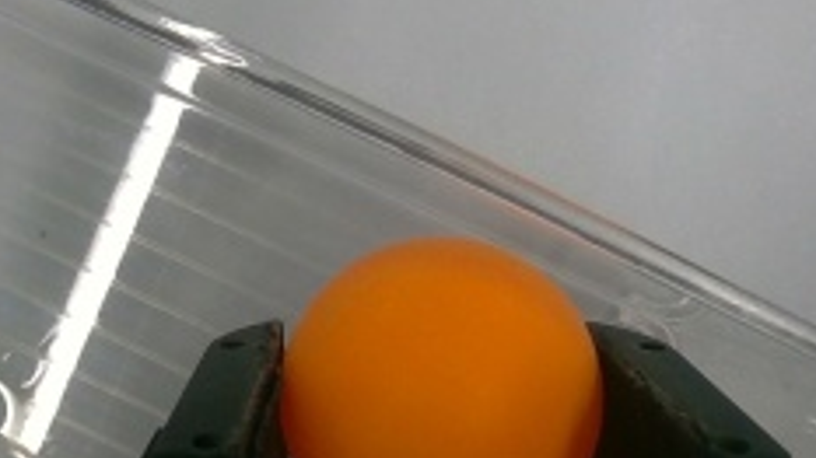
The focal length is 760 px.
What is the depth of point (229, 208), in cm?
15.7
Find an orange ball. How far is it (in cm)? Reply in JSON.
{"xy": [443, 372], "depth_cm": 7.9}
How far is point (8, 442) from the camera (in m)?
0.169
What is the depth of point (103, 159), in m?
0.158
